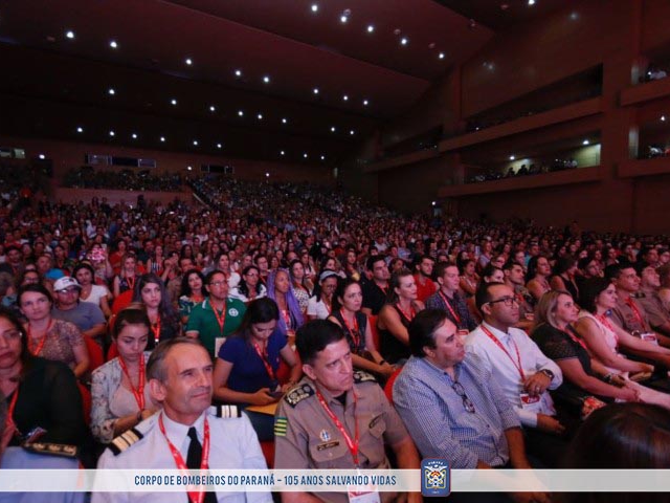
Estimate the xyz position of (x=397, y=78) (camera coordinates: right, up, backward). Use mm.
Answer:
(2986, 8371, -18733)

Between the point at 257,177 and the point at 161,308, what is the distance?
24067mm

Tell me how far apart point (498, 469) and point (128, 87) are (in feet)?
65.9

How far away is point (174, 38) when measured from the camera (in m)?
13.4

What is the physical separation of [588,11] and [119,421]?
694 inches

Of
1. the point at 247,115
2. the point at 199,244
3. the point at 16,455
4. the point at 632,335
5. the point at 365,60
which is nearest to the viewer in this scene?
the point at 16,455

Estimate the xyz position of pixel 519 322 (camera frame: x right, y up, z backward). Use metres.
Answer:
(1.81, -0.69, -3.86)

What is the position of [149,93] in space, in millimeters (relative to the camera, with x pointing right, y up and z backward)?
(-8827, 7478, -17911)

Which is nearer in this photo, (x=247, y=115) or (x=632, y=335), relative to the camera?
(x=632, y=335)

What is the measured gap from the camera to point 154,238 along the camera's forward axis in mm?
9605

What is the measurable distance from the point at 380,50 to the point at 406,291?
15356 millimetres

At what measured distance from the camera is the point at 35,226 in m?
10.2

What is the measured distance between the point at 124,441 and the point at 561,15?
1832 cm

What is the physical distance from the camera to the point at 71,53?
13.9 metres

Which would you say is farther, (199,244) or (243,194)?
(243,194)

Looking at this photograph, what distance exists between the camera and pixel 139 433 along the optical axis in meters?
1.45

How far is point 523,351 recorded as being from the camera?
8.40 ft

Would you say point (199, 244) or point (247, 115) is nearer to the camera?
point (199, 244)

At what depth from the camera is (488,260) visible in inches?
319

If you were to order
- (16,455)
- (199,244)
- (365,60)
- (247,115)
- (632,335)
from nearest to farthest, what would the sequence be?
(16,455)
(632,335)
(199,244)
(365,60)
(247,115)

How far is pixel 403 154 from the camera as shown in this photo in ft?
75.0

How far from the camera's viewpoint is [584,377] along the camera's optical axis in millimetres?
2478

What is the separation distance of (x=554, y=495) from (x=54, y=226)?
12447 mm
